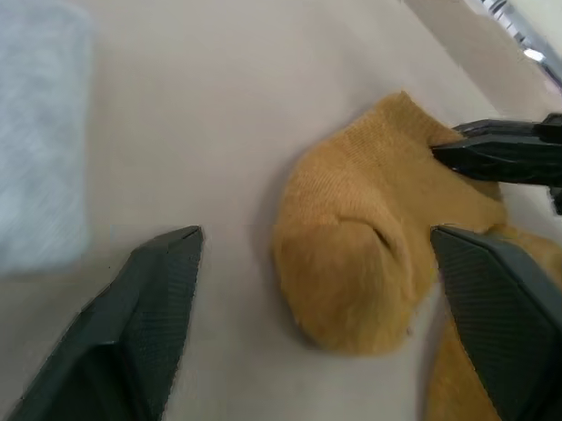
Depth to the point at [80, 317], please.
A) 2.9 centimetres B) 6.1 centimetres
B
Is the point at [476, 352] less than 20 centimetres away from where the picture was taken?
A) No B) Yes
B
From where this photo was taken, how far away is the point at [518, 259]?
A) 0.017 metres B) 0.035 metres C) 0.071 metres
C
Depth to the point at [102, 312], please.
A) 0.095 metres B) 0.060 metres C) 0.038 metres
B
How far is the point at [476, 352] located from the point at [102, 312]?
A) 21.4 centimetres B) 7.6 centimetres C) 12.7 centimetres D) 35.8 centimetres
B
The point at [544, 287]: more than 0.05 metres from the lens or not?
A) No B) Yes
B
